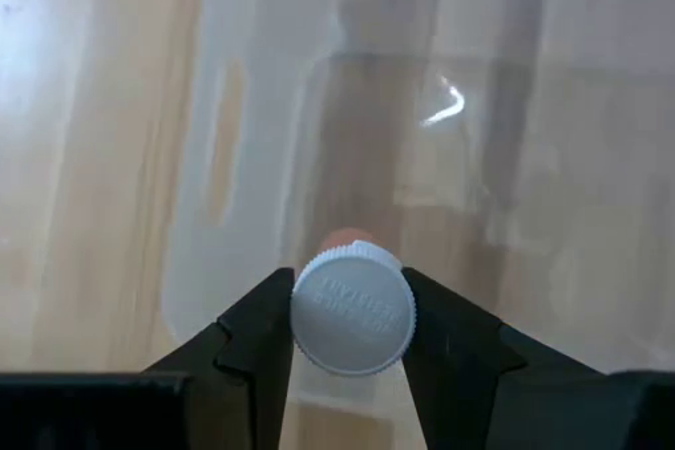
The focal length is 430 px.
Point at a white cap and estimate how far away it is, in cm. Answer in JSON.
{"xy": [350, 312], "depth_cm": 8.7}
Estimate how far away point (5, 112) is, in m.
0.25
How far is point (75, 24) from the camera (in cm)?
24.0
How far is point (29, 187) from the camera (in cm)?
24.0
